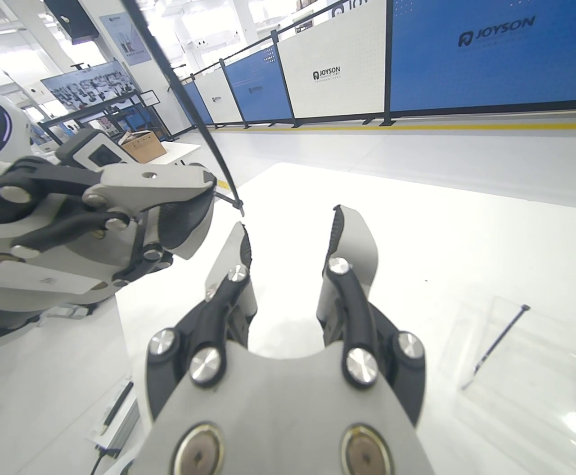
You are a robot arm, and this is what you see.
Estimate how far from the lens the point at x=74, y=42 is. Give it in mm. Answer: about 2864 millimeters
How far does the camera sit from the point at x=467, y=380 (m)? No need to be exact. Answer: about 0.20 meters
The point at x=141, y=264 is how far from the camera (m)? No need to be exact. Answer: about 0.12 meters
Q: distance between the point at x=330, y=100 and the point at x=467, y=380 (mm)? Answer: about 2630 millimeters
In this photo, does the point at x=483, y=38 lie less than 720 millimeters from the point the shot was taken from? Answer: no
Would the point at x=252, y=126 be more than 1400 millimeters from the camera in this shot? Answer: yes
